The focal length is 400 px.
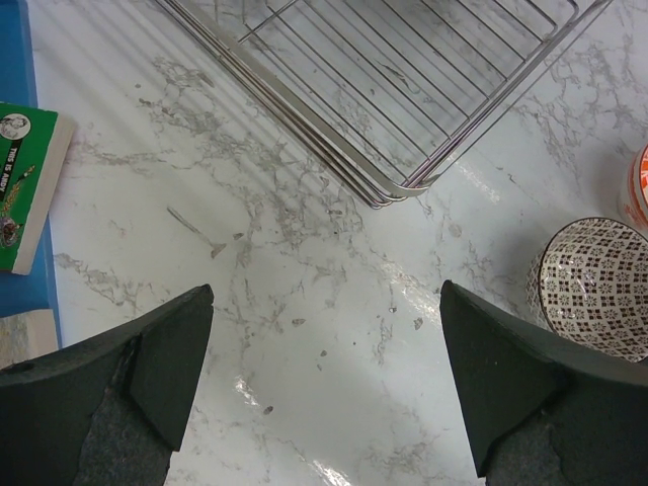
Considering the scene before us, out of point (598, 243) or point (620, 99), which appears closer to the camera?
point (598, 243)

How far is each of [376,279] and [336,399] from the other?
0.345ft

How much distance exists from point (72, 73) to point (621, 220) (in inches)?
21.26

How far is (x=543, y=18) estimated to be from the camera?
42.8 centimetres

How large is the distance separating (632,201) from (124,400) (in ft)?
1.34

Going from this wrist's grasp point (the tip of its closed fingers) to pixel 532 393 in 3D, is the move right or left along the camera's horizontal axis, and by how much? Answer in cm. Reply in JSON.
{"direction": "right", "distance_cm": 4.3}

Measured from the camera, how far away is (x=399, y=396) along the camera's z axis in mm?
331

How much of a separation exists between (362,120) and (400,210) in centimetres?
9.3

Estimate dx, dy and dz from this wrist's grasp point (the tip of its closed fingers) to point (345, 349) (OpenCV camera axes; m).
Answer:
(0.015, 0.070, 0.185)

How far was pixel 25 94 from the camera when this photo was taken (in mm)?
337

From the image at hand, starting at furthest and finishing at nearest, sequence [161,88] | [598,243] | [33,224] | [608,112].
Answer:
[608,112], [161,88], [598,243], [33,224]

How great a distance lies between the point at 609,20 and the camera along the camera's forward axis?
0.44 metres

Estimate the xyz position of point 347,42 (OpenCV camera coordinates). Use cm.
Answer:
(1.8, -20.2, 39.4)

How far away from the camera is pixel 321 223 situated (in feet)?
1.16

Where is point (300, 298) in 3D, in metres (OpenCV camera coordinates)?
(-0.025, 0.046, 0.338)

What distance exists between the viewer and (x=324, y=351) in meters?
0.33

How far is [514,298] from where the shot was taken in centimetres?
36.0

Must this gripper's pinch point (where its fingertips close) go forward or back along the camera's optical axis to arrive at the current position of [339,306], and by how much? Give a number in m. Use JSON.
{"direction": "forward", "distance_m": 0.191}

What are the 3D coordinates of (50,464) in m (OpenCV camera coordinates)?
(-0.047, 0.037, 0.067)

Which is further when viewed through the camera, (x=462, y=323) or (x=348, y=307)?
(x=348, y=307)

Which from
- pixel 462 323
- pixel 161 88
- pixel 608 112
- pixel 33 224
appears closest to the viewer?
pixel 462 323

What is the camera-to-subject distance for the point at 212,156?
35.5 cm

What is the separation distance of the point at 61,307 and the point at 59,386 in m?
0.30

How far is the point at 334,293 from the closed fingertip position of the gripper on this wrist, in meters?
0.20

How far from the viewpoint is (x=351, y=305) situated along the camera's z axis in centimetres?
34.2

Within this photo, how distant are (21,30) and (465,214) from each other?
430 mm
